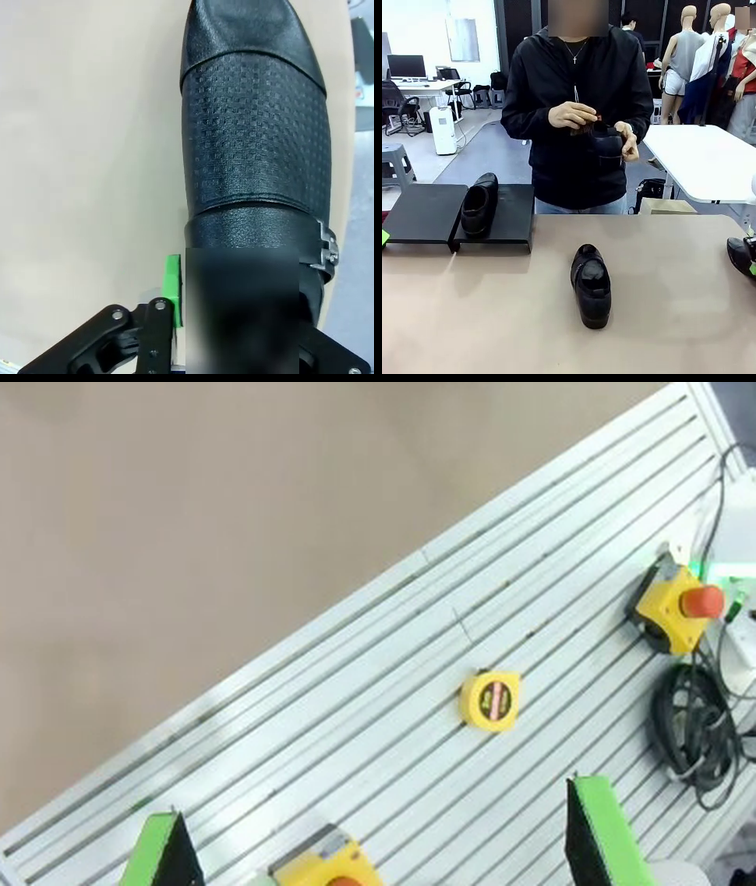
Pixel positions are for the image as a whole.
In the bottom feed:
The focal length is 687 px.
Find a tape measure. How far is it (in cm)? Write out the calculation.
Position in the image: (490, 698)
Endpoints: (487, 671), (487, 730)
Size in pixels = 730 − 671 = 59 px
Real size ≈ 5.7 cm
Depth = focal length × real size ÷ size in pixels = 687 × 5.7 ÷ 59 = 66.4 cm
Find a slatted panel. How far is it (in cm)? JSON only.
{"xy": [387, 666], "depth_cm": 63.8}
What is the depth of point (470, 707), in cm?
64.9
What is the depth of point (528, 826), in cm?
70.3
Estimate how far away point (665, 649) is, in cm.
75.6
